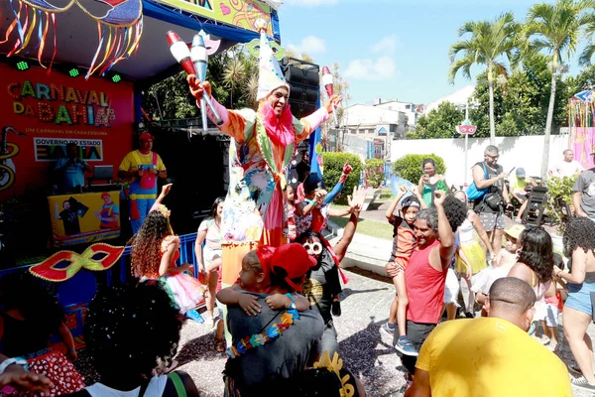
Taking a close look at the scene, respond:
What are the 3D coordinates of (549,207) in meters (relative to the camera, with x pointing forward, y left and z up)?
(9.05, -6.01, -0.22)

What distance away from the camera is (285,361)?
1721 mm

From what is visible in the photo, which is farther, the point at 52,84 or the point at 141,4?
the point at 52,84

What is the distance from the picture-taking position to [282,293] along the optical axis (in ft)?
6.25

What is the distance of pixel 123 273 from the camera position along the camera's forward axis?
13.5 ft

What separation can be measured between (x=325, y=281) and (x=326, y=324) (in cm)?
29

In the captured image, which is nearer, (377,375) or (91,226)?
(377,375)

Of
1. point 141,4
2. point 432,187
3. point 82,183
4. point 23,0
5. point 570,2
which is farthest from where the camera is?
point 570,2

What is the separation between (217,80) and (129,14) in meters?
11.9

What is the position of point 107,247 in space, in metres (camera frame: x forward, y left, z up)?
(3.88, 1.94, -0.50)

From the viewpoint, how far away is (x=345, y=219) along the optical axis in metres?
9.63

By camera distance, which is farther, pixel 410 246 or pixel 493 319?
pixel 410 246

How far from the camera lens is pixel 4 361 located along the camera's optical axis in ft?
5.03

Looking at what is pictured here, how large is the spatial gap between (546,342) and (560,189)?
6112 millimetres

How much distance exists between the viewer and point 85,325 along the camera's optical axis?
1431mm

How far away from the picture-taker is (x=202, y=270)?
4.28m

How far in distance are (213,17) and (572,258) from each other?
4680 millimetres

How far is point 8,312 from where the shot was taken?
87.6 inches

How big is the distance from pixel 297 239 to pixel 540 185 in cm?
988

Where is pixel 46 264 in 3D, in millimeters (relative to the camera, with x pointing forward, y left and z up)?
(3369, 2229, -585)

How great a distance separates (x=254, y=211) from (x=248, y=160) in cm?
35

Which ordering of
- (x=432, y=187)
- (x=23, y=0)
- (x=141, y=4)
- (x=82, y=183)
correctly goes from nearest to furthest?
(x=23, y=0)
(x=141, y=4)
(x=432, y=187)
(x=82, y=183)

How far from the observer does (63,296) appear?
3514mm
